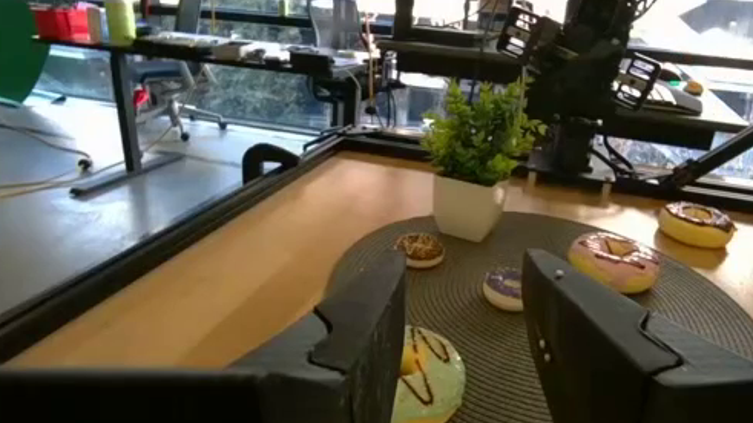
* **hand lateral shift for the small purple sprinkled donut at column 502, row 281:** right 5.8 cm
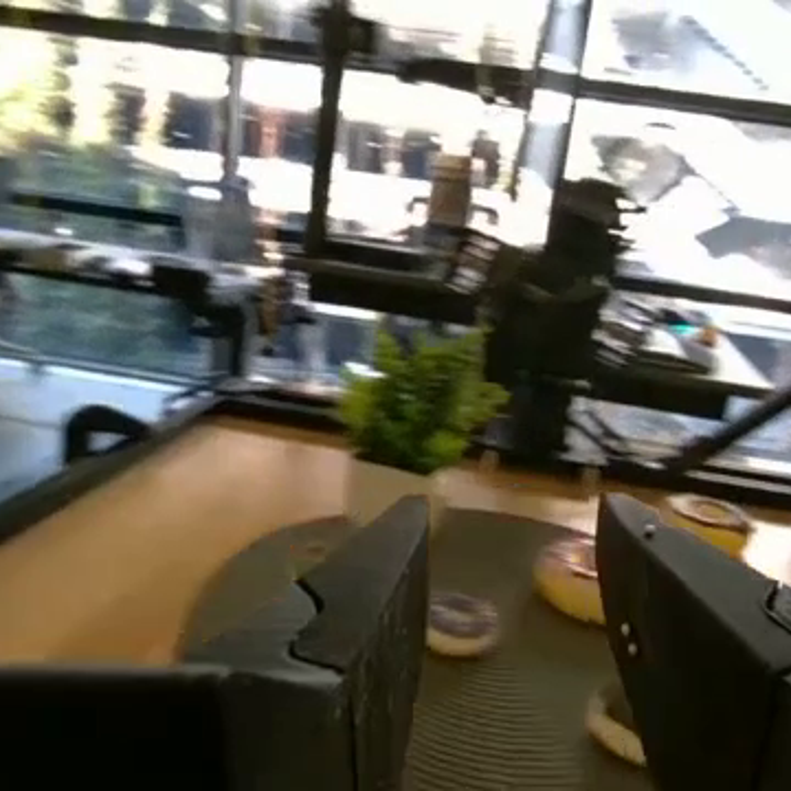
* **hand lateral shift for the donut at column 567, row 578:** right 6.6 cm
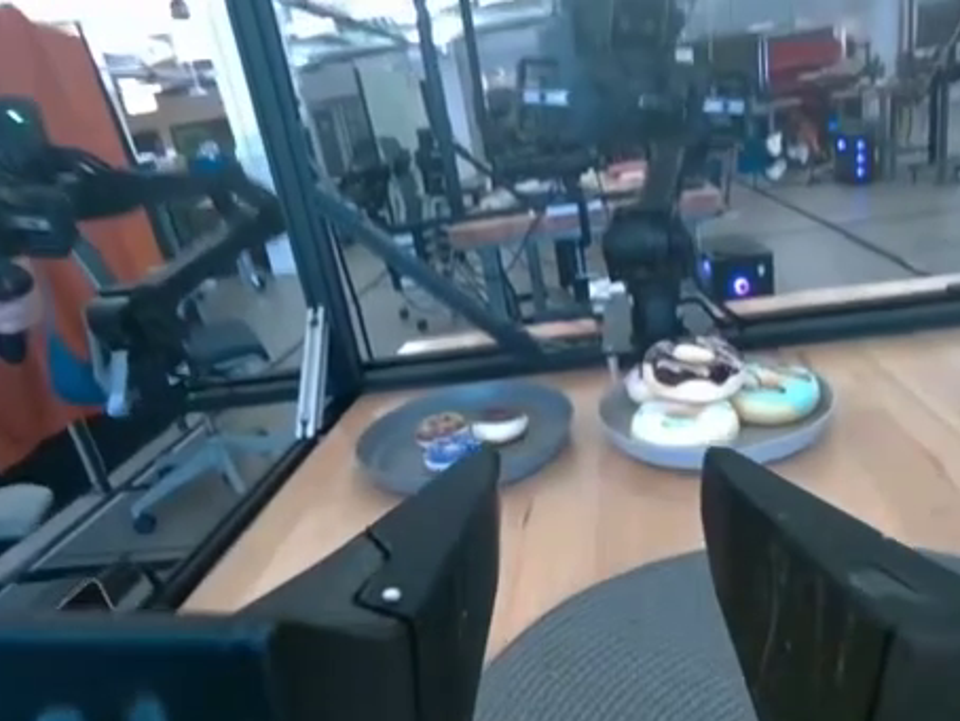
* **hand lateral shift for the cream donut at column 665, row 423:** right 8.4 cm
